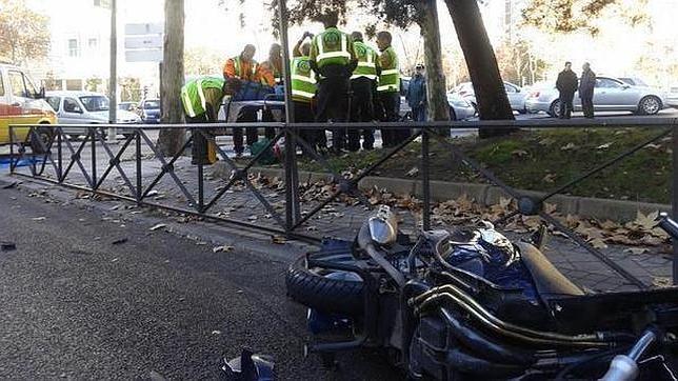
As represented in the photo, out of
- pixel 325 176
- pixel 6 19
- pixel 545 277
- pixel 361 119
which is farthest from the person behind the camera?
pixel 6 19

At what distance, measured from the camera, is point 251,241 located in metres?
7.02

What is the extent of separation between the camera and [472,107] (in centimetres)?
2825

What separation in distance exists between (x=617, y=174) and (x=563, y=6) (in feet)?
38.9

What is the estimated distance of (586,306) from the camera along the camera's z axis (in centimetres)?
242

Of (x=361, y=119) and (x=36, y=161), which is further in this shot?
(x=36, y=161)

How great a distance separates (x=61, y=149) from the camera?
39.2 ft

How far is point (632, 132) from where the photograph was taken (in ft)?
22.4

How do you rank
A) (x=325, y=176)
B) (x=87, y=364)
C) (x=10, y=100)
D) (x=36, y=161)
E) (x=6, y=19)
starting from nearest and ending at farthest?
1. (x=87, y=364)
2. (x=325, y=176)
3. (x=36, y=161)
4. (x=10, y=100)
5. (x=6, y=19)

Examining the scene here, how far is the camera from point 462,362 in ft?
8.24

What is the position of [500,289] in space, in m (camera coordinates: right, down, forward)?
(0.55, 0.34, 2.54)

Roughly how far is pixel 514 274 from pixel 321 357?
1494 millimetres

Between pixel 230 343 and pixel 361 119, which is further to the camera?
pixel 361 119

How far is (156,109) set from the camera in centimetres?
3222

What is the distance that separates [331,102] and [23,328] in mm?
6441

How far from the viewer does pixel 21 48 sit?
5528 centimetres

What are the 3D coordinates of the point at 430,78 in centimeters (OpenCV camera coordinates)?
(183, -225, 1508)

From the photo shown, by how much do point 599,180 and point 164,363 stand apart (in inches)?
179

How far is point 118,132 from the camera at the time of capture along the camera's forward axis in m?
9.75

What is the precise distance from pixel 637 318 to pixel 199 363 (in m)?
2.33

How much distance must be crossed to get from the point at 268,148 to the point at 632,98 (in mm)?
24714

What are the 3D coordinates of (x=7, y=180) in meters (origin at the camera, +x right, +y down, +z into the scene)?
(-5.79, -0.17, 13.15)

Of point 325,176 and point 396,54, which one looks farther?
point 396,54
